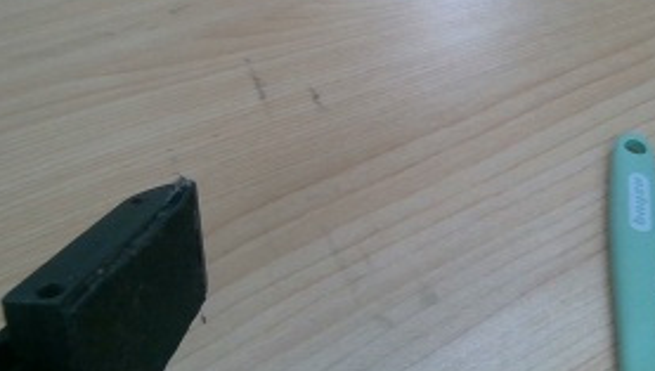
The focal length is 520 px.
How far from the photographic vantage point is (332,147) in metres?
0.207

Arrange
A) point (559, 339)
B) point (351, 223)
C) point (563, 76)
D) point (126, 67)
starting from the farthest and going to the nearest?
point (126, 67), point (563, 76), point (351, 223), point (559, 339)

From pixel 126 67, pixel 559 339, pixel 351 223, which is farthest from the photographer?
pixel 126 67

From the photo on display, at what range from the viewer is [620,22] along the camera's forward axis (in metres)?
0.235

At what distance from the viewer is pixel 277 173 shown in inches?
7.93

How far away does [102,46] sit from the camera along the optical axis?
10.21 inches

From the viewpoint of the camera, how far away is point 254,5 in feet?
0.877

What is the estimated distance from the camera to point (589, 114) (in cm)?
20.3

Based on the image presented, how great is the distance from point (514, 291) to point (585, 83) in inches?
4.22

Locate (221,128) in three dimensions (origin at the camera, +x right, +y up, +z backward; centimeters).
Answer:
(-4.4, 2.4, -21.8)

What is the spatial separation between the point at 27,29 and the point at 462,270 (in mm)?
248

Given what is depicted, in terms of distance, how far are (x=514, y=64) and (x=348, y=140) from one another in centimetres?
8.6

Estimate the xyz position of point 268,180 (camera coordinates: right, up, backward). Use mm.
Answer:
(-22, 2, -200)

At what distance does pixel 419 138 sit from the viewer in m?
0.205

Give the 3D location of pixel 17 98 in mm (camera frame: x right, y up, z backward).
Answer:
(-139, 40, -243)

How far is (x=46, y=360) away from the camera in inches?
2.52

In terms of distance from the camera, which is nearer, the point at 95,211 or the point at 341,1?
the point at 95,211

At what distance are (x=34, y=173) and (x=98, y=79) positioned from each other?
2.15 inches

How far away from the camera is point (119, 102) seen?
0.234 m

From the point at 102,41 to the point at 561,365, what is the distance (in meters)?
0.246

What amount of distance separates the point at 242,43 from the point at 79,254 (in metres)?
0.194

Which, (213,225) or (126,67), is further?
(126,67)

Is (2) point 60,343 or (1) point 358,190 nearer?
(2) point 60,343
